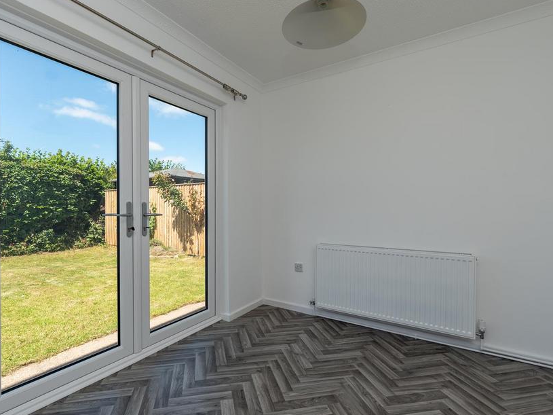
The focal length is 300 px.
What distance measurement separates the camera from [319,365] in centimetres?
233

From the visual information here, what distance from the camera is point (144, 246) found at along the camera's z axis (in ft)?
7.62

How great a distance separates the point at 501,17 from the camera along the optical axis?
2.52m

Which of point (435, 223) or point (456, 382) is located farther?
point (435, 223)

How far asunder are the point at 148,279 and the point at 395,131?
2.62 metres

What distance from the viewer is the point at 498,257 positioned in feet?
8.45

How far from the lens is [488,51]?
2.60 metres

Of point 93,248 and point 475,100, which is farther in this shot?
point 475,100

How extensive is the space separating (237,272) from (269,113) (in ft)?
6.40

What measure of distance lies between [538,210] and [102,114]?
3352 mm

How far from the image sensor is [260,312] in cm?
343

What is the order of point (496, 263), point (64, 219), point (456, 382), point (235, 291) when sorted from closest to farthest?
point (64, 219) → point (456, 382) → point (496, 263) → point (235, 291)

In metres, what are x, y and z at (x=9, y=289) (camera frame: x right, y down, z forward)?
(-1.54, 0.47, 1.59)

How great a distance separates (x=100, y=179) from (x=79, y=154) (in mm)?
217

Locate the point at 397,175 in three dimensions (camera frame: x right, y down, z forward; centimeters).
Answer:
(115, -31, 296)

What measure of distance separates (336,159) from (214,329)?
7.08ft

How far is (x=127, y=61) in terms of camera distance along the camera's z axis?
2.15 m

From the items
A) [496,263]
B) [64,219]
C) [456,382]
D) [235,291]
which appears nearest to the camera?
[64,219]

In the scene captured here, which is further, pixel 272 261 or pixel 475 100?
pixel 272 261

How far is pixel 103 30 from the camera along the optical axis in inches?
75.2

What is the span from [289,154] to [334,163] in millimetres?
562

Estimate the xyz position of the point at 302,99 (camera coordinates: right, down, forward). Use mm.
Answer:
(280, -1235, 3436)

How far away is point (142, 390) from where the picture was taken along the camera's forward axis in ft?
6.28
